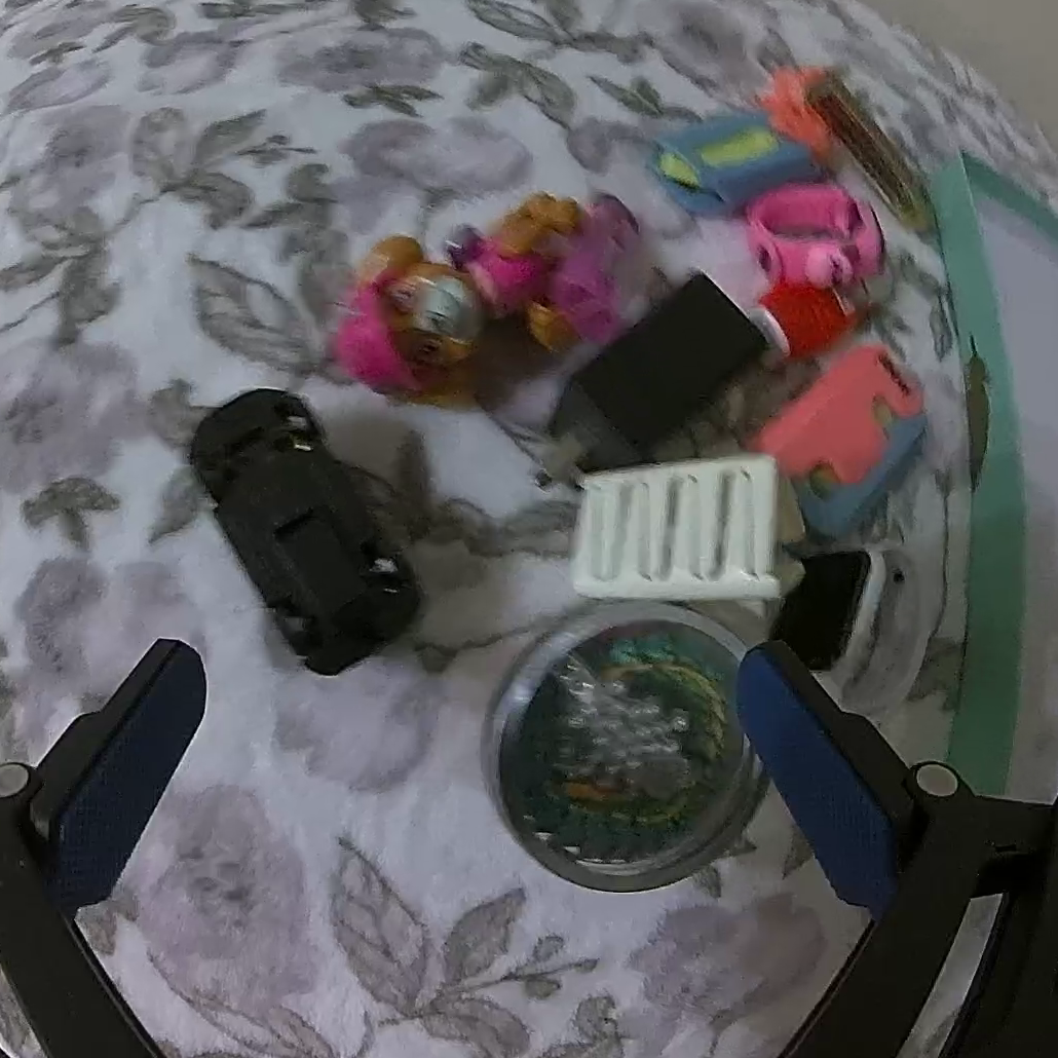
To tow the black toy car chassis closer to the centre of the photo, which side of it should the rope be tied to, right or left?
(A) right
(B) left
(A)
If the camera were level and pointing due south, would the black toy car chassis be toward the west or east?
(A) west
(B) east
(B)
